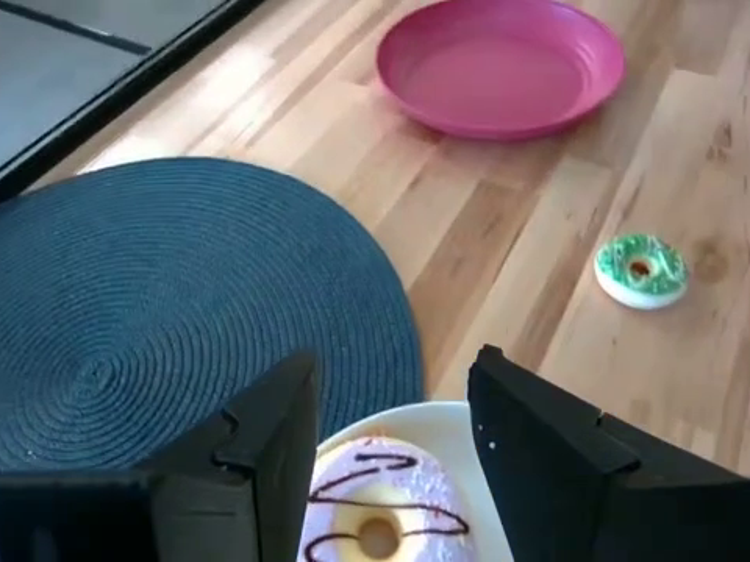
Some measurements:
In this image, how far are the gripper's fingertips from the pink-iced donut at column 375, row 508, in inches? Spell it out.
Six inches
